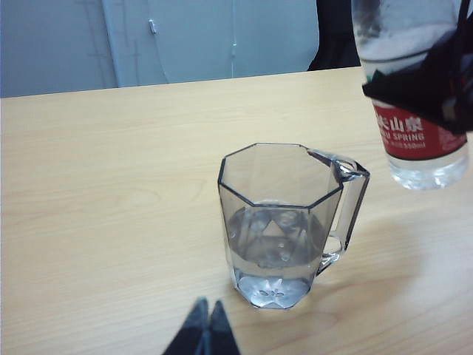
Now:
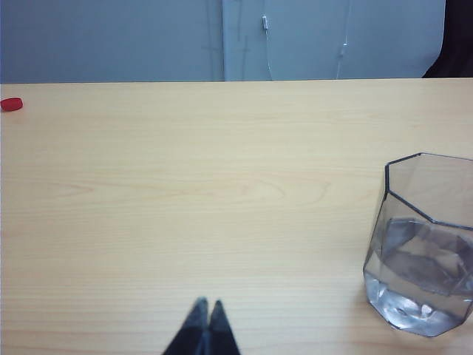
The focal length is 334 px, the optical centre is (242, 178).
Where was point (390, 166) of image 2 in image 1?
[227, 158]
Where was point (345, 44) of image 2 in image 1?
[234, 44]
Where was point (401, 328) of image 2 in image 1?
[262, 306]
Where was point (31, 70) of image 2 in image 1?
out of view
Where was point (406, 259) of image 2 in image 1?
[246, 243]
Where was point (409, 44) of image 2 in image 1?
[292, 42]
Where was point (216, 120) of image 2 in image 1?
[91, 131]
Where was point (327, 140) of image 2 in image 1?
[205, 139]
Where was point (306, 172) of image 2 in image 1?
[183, 173]
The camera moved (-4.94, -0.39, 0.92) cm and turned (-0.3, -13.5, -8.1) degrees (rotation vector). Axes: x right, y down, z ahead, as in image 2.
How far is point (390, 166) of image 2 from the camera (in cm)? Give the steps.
Match in image 1: (227, 158)
Lens distortion: small
With the camera's turn undone = (227, 158) rotated by (0.3, 13.5, 8.1) degrees = (309, 160)
Parallax in x = 309 - 390 = -81 px
Pixels from centre = 309 - 242 = 67 px
Depth = (focal length * move right - pixels from centre * move ahead) / parallax = (334 * (-4.94) - 67 * 0.92) / (-81) = (-1649.96 - 61.64) / (-81) = -1711.6 / (-81) = 21.1 cm
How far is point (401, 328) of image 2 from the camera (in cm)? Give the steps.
Match in image 1: (262, 306)
Lens distortion: small
With the camera's turn undone = (262, 306) rotated by (0.3, 13.5, 8.1) degrees = (324, 316)
Parallax in x = 324 - 401 = -77 px
Pixels from centre = 324 - 242 = 82 px
Depth = (focal length * move right - pixels from centre * move ahead) / parallax = (334 * (-4.94) - 82 * 0.92) / (-77) = (-1649.96 - 75.44) / (-77) = -1725.4 / (-77) = 22.4 cm
